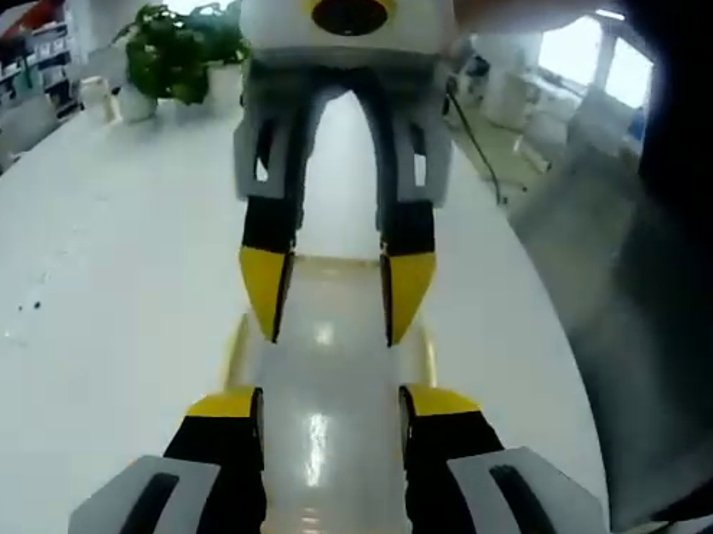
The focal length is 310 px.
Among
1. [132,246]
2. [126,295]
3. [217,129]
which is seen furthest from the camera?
[217,129]

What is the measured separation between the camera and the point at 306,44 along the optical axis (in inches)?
3.28

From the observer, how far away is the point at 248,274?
13.1 centimetres

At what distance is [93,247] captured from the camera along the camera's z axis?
0.27 m

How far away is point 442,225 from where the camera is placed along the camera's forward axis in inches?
14.83

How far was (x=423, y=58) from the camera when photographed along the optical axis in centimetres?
10.2

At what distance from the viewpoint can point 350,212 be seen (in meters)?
0.37

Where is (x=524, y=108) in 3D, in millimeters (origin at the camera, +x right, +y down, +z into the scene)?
(2107, -1858, 2966)

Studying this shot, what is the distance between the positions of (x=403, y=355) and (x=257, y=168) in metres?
0.19

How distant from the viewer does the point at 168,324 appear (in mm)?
233

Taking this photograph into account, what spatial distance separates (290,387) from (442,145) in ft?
0.63

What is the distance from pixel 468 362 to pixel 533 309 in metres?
0.12

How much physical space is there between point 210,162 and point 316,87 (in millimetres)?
386

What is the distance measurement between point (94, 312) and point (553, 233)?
0.57 meters

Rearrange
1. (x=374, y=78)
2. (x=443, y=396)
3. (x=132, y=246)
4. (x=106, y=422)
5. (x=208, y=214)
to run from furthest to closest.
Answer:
(x=208, y=214) → (x=132, y=246) → (x=106, y=422) → (x=374, y=78) → (x=443, y=396)

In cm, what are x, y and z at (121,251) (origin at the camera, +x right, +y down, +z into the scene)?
(-26.9, -1.2, 27.8)

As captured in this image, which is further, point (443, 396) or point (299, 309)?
point (299, 309)

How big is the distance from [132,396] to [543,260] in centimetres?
50.5

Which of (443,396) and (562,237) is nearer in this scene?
(443,396)

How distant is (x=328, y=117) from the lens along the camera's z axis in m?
0.60

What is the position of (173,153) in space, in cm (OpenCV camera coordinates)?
(-31.8, -19.6, 44.1)

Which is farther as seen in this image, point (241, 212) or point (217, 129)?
point (217, 129)

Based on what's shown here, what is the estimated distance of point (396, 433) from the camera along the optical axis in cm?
20.1
